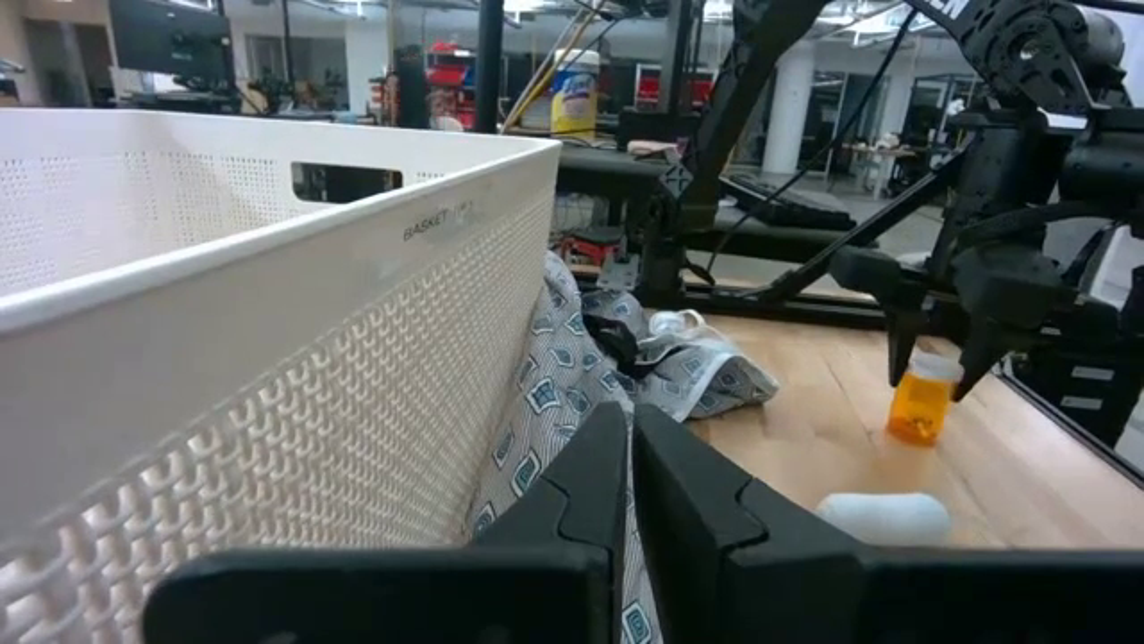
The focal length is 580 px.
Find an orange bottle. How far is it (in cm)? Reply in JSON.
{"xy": [923, 401], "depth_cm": 47.0}
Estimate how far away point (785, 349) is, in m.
0.64
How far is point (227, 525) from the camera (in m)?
0.09
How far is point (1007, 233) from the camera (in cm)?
38.7
